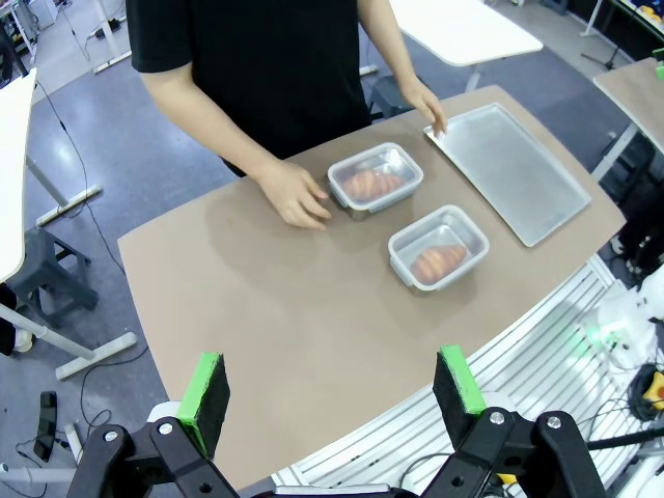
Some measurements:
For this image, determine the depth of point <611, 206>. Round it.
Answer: 85 centimetres
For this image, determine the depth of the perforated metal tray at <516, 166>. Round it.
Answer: 89 centimetres
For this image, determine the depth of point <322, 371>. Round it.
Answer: 65 centimetres
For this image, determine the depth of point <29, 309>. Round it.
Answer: 158 centimetres
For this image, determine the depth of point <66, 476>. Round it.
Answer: 105 centimetres
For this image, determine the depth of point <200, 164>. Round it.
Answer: 202 centimetres
